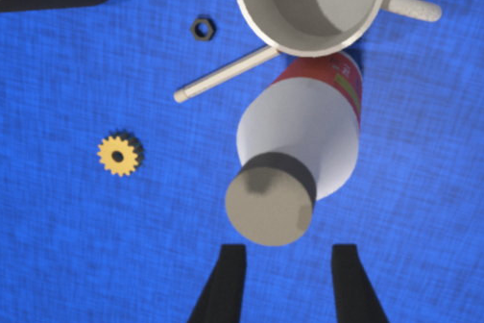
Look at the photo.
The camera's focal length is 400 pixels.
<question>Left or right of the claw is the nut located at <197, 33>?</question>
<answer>left</answer>
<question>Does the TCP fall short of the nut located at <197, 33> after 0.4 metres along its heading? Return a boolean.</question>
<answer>false</answer>
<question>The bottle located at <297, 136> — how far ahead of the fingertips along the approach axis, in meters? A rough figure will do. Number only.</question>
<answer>0.05</answer>
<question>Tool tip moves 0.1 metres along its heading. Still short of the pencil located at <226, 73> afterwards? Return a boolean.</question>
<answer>true</answer>
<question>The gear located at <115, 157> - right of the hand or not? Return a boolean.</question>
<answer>false</answer>
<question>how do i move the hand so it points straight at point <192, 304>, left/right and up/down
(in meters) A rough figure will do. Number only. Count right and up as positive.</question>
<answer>-0.10, -0.26</answer>
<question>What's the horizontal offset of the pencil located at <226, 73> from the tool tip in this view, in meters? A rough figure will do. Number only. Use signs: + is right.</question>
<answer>-0.05</answer>
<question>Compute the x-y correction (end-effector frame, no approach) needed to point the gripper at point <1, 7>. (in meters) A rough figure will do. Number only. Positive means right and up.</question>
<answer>-0.16, +0.04</answer>
